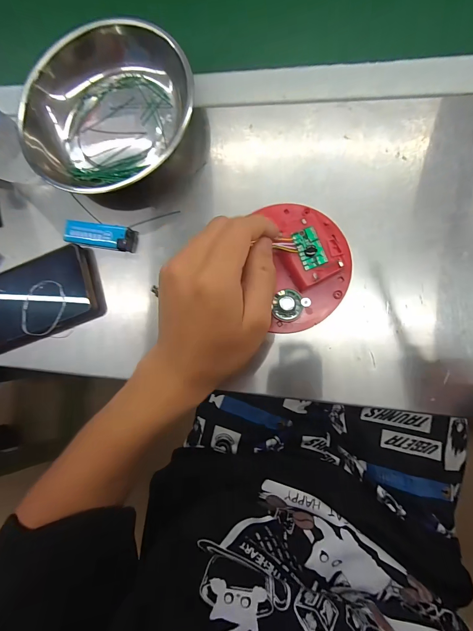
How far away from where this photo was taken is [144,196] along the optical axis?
330 millimetres

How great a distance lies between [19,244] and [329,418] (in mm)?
462

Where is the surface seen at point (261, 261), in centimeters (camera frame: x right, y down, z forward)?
(1.7, -3.8, 20.3)

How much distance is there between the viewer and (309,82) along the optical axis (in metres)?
0.294

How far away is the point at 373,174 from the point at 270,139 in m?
0.108

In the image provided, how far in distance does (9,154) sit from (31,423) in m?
1.252

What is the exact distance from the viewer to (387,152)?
280 millimetres

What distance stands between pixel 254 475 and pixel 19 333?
305 mm

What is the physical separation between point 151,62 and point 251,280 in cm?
26.7

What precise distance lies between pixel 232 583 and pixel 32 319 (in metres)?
0.316

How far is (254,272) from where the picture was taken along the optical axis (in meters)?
0.202

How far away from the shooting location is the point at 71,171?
0.321m

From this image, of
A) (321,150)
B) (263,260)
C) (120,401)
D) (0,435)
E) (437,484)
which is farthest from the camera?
(0,435)

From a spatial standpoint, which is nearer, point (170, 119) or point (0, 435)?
point (170, 119)

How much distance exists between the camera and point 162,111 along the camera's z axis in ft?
1.050

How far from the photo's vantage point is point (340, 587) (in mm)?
294

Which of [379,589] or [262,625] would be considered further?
[379,589]

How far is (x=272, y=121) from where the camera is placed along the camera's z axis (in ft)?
0.990

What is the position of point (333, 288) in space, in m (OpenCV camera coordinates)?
(0.090, -0.025, 0.271)

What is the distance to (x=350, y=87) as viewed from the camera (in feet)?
0.965

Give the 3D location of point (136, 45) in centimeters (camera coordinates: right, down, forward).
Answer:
(-9.7, -26.2, 28.4)

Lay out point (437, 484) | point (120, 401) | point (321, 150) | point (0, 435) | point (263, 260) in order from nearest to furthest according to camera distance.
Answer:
1. point (263, 260)
2. point (120, 401)
3. point (321, 150)
4. point (437, 484)
5. point (0, 435)

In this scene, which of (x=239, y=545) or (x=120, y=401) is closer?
(x=120, y=401)
